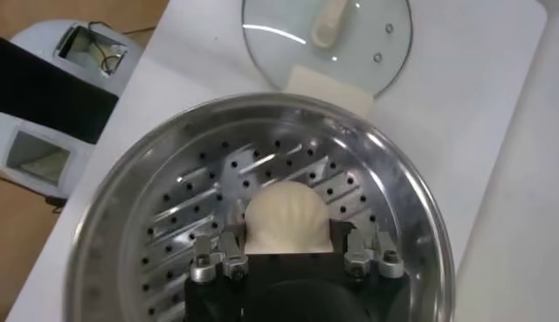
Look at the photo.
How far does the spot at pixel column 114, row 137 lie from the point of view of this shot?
The camera is 42.5 cm from the spot at pixel column 114, row 137.
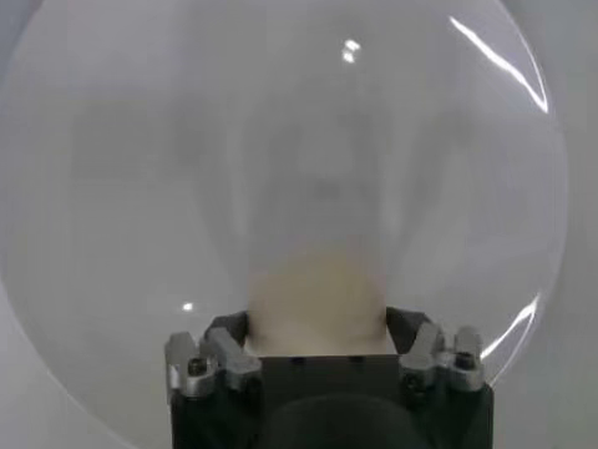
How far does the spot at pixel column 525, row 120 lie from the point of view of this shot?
The camera is 24.7 cm from the spot at pixel column 525, row 120.
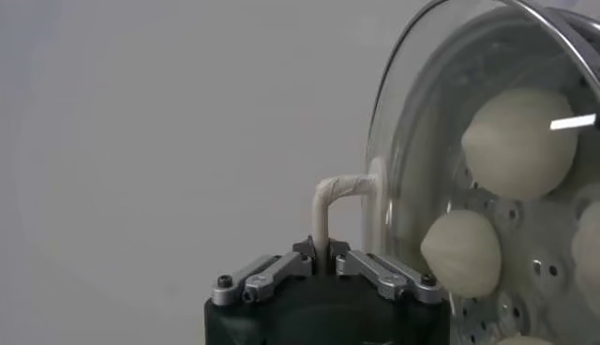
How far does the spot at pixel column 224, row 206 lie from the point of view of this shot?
The camera is 50.2 cm from the spot at pixel column 224, row 206.
